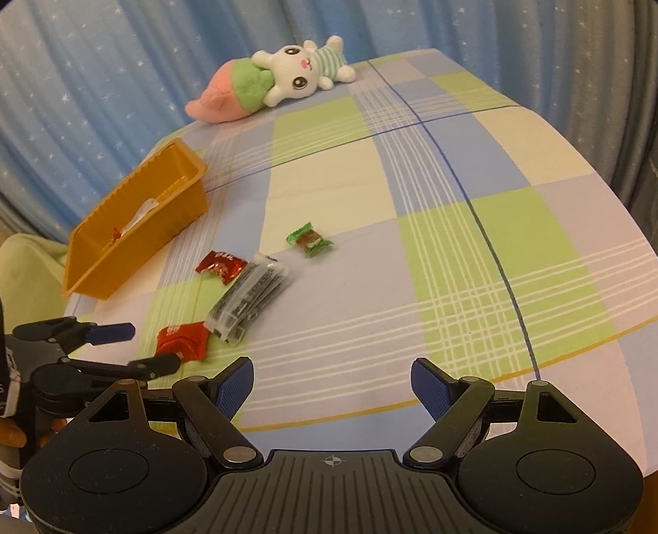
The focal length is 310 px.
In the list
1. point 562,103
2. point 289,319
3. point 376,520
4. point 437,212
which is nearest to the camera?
point 376,520

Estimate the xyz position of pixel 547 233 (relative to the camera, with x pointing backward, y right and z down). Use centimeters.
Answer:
(-23.2, 19.2, -3.2)

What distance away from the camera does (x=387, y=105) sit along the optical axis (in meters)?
0.456

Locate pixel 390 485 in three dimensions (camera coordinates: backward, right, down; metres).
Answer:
(-0.046, 0.011, 0.039)

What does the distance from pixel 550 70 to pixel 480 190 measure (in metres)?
0.827

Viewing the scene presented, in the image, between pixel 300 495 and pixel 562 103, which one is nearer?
pixel 300 495

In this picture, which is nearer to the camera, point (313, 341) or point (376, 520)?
point (376, 520)

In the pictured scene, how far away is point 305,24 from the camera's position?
2.055ft

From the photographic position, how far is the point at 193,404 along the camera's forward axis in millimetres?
74

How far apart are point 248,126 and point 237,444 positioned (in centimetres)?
62.7

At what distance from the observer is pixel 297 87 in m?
0.552

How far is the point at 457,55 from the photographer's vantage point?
0.725 metres

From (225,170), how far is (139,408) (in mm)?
473

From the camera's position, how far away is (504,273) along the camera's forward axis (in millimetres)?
225

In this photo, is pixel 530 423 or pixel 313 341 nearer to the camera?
pixel 530 423

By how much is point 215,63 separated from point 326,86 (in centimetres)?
41.0

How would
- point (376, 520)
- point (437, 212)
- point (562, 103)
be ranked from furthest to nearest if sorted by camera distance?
point (562, 103), point (437, 212), point (376, 520)

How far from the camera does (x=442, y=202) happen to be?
29.4 cm

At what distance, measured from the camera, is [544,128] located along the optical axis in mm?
320

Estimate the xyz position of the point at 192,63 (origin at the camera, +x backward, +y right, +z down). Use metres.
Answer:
(-0.689, -0.375, -0.569)

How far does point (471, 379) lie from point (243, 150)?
0.515 metres

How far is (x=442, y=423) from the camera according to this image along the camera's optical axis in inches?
2.58

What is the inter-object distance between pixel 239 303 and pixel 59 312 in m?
1.327
